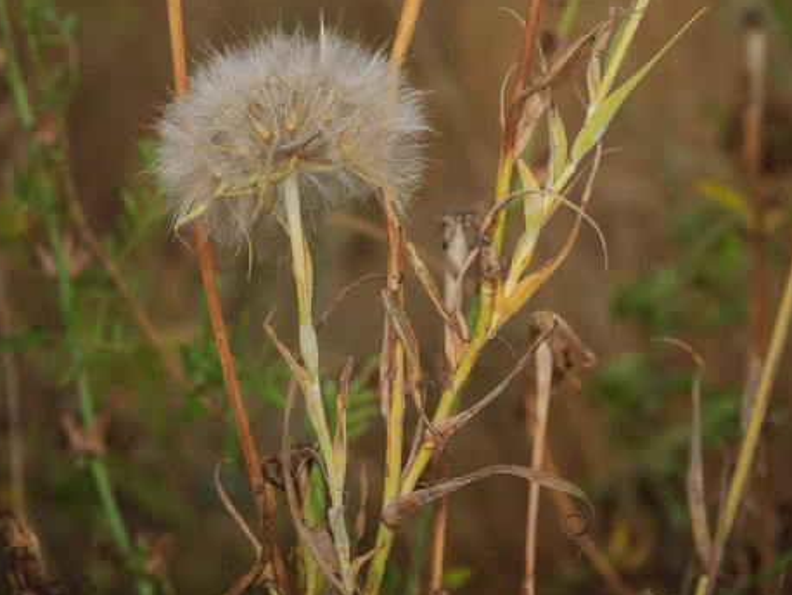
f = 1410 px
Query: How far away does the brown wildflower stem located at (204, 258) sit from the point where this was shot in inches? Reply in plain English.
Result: I'd estimate 15.7 in.
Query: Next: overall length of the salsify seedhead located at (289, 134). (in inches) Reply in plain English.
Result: Roughly 3.0 in at its longest.
